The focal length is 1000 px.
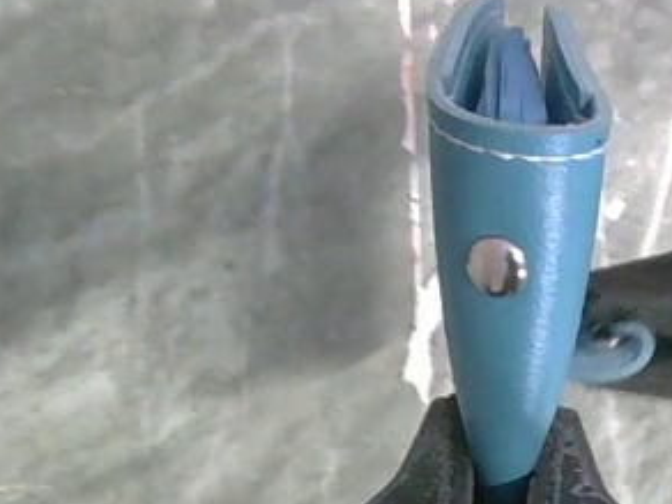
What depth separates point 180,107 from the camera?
0.19 metres

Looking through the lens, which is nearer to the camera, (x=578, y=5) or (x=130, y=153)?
(x=130, y=153)

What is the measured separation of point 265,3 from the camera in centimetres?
20.0

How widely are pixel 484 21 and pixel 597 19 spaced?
16.4 centimetres

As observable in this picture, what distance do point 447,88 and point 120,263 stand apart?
98mm

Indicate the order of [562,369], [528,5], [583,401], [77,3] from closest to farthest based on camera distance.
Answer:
1. [562,369]
2. [77,3]
3. [528,5]
4. [583,401]

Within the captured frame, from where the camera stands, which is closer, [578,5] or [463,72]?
[463,72]

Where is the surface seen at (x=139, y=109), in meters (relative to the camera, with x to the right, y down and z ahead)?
(-0.033, -0.025, 0.188)

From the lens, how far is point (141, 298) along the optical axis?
0.20 m

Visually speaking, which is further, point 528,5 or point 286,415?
point 528,5

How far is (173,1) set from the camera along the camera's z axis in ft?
0.61

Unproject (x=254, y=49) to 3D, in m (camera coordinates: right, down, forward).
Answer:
(-0.014, -0.038, 0.200)

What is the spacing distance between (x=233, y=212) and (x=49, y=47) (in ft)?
0.15

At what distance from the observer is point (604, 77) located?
0.28 m

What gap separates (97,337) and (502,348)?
0.10 metres

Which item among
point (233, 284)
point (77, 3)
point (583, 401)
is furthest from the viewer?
point (583, 401)

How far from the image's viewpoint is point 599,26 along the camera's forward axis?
0.27 meters

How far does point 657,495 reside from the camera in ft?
1.17

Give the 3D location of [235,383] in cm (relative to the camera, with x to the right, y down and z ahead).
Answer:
(-1.9, 2.7, 21.4)

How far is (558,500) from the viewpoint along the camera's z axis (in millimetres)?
98

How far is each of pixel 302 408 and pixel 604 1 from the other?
140mm

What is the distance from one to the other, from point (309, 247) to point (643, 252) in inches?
5.52

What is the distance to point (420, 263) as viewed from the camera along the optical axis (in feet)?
0.80
